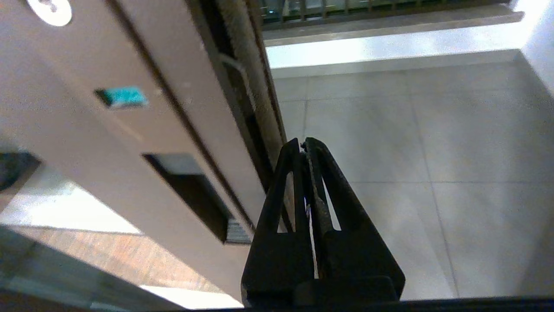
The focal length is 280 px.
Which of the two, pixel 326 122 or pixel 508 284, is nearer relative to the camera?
pixel 508 284

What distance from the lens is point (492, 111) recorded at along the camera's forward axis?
1.401 m

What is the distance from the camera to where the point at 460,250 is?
1084 mm

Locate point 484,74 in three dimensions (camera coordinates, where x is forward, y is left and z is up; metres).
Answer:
(1.544, -1.149, 0.470)

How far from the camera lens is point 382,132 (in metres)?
1.447

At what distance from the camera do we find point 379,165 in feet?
4.404

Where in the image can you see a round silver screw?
(49, 8)

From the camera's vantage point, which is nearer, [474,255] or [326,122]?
[474,255]

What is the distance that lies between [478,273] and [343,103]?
100.7cm

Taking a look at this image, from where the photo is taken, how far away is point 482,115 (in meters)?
1.403

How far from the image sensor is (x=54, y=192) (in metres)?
1.520

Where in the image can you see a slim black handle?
(190,195)

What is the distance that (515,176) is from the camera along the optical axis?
1195mm

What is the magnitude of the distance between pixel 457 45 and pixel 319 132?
0.988 meters

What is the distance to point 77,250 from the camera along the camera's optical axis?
1318 mm

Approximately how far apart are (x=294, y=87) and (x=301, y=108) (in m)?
0.177

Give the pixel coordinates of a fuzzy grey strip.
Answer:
[249,73]

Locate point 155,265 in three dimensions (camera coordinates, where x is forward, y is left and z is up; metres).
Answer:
(1.208, 0.538, -0.467)

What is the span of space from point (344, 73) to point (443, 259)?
1160mm

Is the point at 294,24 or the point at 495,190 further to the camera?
the point at 294,24
